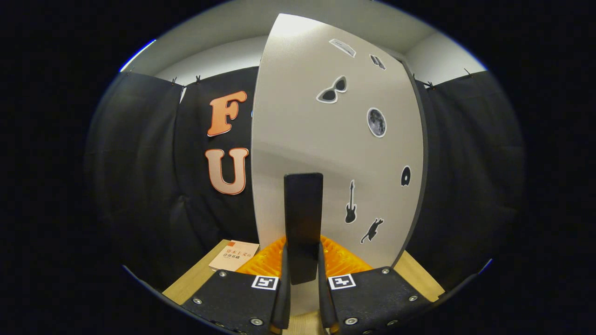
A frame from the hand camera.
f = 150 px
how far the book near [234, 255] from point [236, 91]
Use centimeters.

Estimated: 111.7cm.

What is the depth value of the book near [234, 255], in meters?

Around 0.650m.

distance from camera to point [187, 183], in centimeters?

Roughly 82.3cm from the viewpoint.

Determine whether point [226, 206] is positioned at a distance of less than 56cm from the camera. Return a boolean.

False

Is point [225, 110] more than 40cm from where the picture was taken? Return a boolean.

True

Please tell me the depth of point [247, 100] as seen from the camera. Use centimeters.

It's roughly 77.4cm from the lens.

